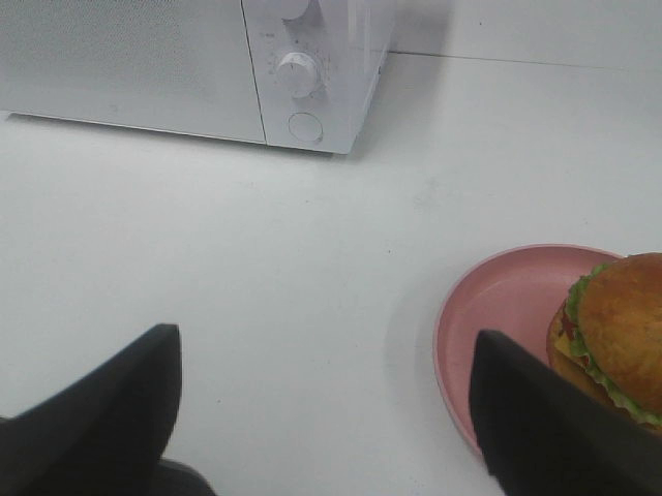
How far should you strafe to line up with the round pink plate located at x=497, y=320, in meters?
0.130 m right
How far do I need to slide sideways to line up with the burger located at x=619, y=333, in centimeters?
15.7 cm right
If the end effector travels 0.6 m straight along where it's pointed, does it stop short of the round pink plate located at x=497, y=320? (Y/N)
N
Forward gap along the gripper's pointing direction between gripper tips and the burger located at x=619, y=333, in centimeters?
13.7 cm
